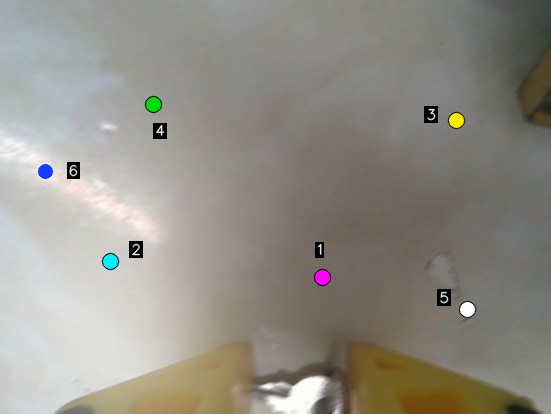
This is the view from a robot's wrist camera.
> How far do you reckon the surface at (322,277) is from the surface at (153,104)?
~0.048 m
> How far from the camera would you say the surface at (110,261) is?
~0.087 m
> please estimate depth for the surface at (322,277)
~0.088 m
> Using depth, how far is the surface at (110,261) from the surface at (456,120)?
~0.074 m
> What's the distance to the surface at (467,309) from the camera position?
~0.090 m
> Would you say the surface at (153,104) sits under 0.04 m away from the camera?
no
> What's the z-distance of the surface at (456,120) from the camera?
~0.076 m
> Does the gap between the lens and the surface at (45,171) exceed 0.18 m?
no
